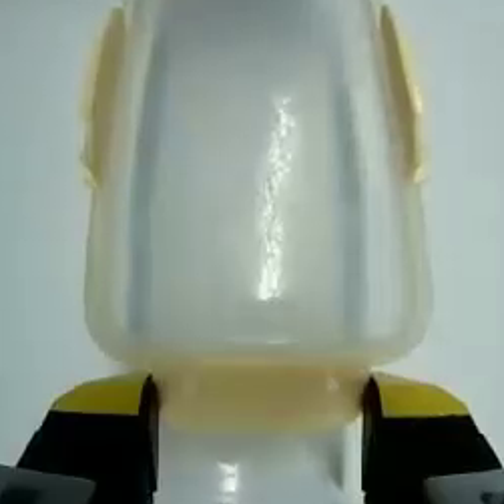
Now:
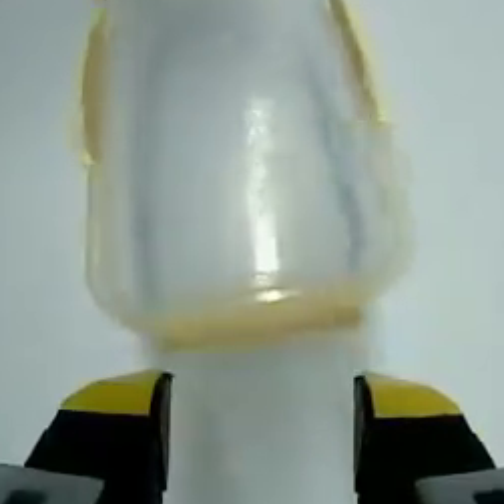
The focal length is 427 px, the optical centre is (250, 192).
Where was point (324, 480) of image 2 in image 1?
out of view
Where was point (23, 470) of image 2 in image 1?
on the gripper
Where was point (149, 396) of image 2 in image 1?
on the gripper
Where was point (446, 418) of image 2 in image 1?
on the gripper
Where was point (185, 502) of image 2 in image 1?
out of view
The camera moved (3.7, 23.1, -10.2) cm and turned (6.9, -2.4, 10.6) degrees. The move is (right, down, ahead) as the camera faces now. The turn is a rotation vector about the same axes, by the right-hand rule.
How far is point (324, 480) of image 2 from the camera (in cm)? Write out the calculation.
In image 1: out of view, so can't triangulate
Depth by eye: about 15.7 cm
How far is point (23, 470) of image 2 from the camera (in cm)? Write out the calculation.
In image 1: it moves with the camera, so can't triangulate
Depth by eye: about 5.5 cm
